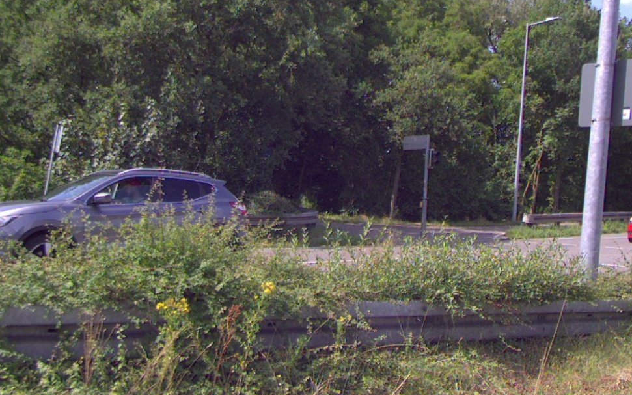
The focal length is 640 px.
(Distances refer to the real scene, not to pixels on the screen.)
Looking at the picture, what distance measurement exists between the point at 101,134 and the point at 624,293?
1361 centimetres

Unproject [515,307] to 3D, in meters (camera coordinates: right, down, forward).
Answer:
(1.59, 0.84, 5.19)

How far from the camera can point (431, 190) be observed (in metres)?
28.1

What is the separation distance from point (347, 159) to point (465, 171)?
5.35m

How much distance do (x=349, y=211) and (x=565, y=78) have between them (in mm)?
11079

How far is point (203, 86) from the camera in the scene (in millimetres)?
17646

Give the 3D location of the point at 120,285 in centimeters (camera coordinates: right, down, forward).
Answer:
(-111, 48, 359)

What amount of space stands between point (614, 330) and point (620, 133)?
31.4m

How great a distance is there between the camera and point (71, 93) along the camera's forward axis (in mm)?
20319

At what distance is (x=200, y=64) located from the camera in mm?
18082

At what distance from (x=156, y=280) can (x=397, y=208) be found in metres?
25.1

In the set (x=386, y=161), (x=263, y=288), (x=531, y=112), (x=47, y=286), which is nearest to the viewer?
(x=47, y=286)

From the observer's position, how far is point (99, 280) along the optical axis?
3455 mm

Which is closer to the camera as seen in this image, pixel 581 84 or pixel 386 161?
pixel 581 84

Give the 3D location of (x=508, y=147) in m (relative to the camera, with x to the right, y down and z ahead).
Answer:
(9.80, -2.47, 33.16)

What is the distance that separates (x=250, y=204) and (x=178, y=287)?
687 cm

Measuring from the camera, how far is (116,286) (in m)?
3.52

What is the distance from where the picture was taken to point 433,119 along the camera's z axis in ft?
83.2

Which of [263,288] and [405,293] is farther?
[405,293]

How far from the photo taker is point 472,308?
15.9ft

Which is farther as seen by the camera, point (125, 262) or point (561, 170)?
point (561, 170)

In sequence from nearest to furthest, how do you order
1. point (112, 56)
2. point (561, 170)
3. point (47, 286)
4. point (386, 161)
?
point (47, 286)
point (112, 56)
point (386, 161)
point (561, 170)

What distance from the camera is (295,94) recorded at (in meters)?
20.7
